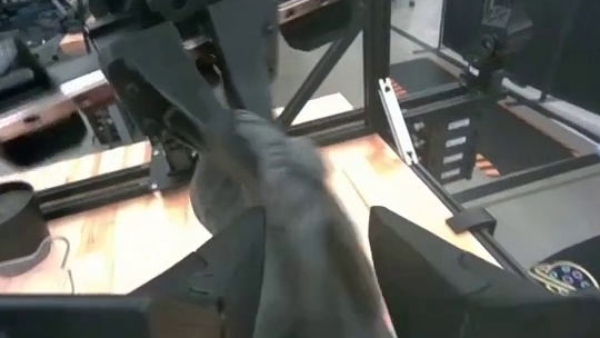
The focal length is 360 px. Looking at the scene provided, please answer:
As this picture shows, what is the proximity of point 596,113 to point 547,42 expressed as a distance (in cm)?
51.4

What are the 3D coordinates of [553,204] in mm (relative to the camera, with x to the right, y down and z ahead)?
(1119, 154, 1621)

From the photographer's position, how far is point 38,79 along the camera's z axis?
13.4 cm

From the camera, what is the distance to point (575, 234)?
1.485 meters

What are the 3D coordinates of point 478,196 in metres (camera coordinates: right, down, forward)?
(0.834, 0.127, 1.716)

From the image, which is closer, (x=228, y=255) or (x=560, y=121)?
(x=228, y=255)

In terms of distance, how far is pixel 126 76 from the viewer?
13.2 centimetres

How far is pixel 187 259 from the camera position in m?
0.071

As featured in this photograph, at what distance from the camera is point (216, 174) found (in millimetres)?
135

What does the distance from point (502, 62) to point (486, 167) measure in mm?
1326

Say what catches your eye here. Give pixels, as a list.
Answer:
- grey cloth (301, 237)

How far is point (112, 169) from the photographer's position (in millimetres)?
690

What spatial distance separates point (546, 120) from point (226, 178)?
250.1 centimetres

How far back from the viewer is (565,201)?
5.335 ft

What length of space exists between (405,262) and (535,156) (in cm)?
217.3

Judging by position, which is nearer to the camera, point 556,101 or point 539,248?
point 539,248

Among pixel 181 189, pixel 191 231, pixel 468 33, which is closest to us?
pixel 191 231

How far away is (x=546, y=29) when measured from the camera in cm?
220.9
